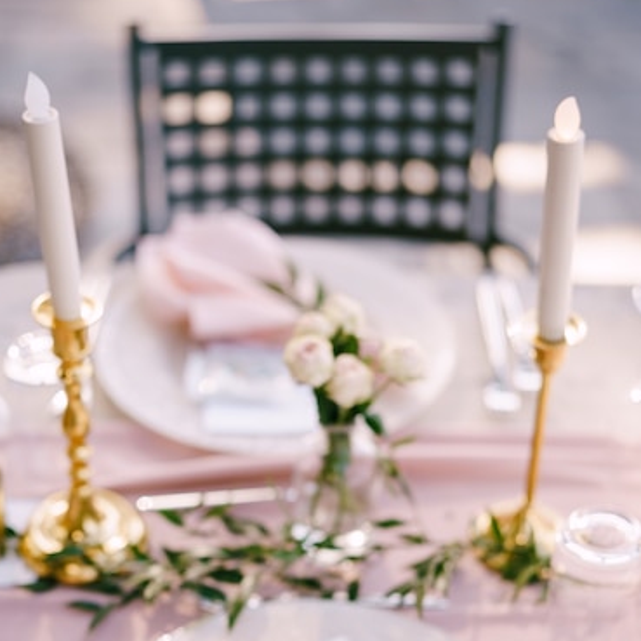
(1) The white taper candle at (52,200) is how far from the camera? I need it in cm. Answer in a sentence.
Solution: The white taper candle at (52,200) is at a depth of 138.5 centimeters.
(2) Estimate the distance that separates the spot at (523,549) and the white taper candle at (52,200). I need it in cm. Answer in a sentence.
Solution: The 3D distance between the spot at (523,549) and the white taper candle at (52,200) comes to 45.3 centimeters.
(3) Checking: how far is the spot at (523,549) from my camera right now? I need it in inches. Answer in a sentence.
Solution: In camera coordinates, the spot at (523,549) has a depth of 59.6 inches.
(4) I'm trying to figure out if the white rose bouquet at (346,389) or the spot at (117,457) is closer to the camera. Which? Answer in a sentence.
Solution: Between the white rose bouquet at (346,389) and the spot at (117,457), the one more in the foreground is the white rose bouquet at (346,389).
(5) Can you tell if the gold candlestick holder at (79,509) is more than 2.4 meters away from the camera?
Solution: No
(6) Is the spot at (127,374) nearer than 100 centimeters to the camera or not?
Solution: No
